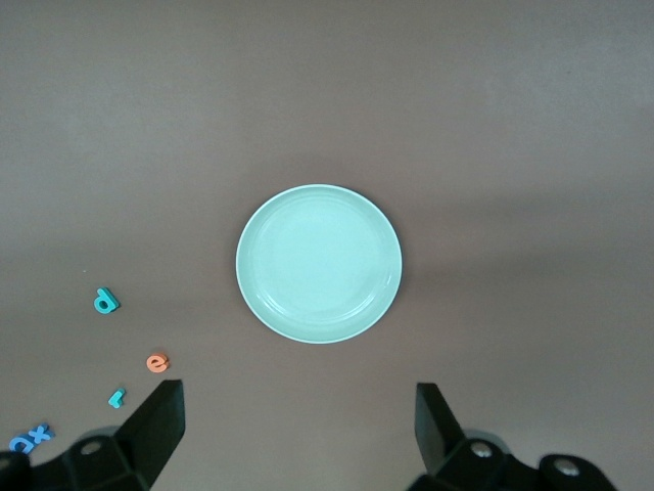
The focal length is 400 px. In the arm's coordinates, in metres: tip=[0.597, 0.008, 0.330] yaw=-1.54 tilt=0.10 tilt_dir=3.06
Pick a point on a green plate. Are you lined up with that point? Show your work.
Green plate: pixel (319, 255)
Going straight down, the gripper lands at: (320, 238)
Gap right in the image: about -0.003 m
Gap up in the image: about -0.022 m
Image right, in the arm's axes = (cos(yaw), sin(yaw)) = (cos(-1.54), sin(-1.54)) = (0.031, -1.000)
Image up, in the arm's axes = (-sin(yaw), cos(yaw)) = (1.000, 0.031)
Move = gap right * image right + gap up * image up = -0.003 * (0.031, -1.000) + (-0.022) * (1.000, 0.031) = (-0.022, 0.002) m
Target = tip + move = (0.597, 0.008) + (-0.022, 0.002) = (0.575, 0.010) m
Distance to move = sqrt((-0.022)^2 + 0.002^2) = 0.022 m
Lined up (within 0.02 m)? 0.022 >= 0.02, so no
